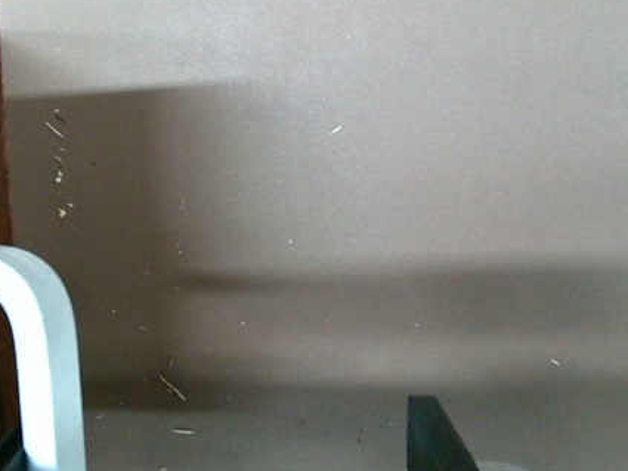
Depth to the white U-shaped handle, please. Reply in plain English.
11.6 cm, roughly.
